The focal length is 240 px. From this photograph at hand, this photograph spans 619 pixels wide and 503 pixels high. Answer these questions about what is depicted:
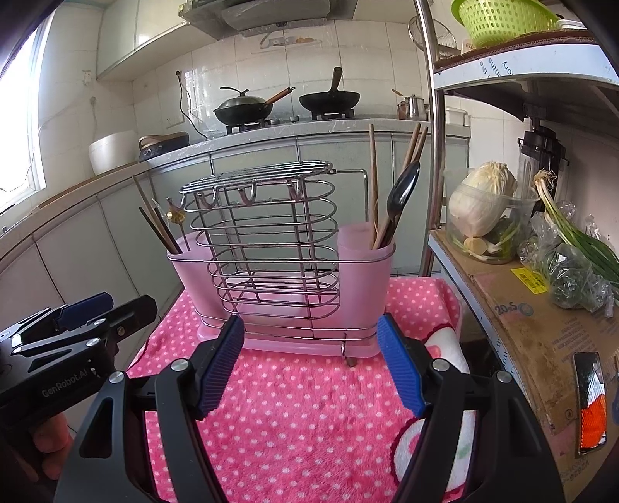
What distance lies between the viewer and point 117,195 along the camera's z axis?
0.756 metres

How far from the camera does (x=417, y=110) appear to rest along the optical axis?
96.1cm

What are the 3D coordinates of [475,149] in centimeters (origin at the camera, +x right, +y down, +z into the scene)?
(71.2, -45.7, 77.7)

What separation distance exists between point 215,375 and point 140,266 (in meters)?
1.145

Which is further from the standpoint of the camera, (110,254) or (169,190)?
(169,190)

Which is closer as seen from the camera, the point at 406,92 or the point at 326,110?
the point at 326,110

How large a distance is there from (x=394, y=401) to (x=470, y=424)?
0.100 meters

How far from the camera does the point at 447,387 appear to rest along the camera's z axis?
63 millimetres

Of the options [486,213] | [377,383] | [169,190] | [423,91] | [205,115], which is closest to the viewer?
[377,383]

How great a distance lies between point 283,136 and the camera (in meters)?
0.870

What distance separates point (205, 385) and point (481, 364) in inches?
29.50

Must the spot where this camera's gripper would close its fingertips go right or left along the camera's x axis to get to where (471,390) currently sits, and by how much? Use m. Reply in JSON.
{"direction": "right", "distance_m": 0.058}

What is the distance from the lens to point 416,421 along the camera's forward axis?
197 millimetres

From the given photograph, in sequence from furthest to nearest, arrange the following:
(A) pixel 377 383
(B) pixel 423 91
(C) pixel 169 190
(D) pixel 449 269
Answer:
(B) pixel 423 91, (C) pixel 169 190, (D) pixel 449 269, (A) pixel 377 383

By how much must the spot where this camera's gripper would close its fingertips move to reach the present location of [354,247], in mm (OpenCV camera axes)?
(39, -44, 89)

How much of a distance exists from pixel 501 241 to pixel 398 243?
0.744m

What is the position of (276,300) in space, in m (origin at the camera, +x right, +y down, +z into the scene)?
(-0.053, 0.068, 0.361)

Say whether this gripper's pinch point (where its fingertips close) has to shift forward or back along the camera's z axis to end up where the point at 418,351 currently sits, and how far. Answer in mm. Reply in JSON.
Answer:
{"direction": "back", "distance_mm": 44}

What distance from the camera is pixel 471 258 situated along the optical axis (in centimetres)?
40.1

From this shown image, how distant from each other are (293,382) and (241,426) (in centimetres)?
8.9

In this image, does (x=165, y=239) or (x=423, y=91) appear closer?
(x=165, y=239)

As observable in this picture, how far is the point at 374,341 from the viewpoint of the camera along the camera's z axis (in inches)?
10.79

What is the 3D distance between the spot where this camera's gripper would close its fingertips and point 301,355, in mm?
206

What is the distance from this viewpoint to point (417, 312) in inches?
13.32

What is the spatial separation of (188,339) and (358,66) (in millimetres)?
1589

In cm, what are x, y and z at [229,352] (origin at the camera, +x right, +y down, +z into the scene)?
(-3.6, 4.3, 9.6)

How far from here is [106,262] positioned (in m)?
0.707
